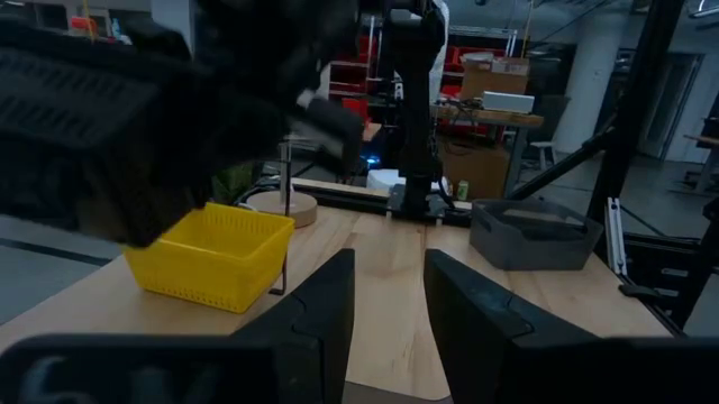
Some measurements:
Distance of the spot at (661, 51) from the lens (feet)? A rough figure will do. Leave out the unit. -> 2
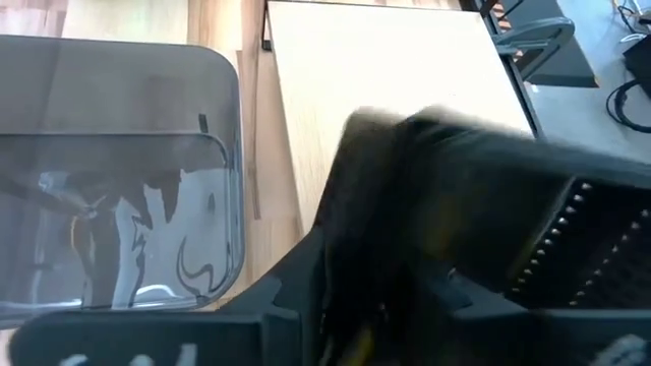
Distance of the spot at (580, 58) from the lens (feet)? A rough figure will do. Leave out the unit. -> 6
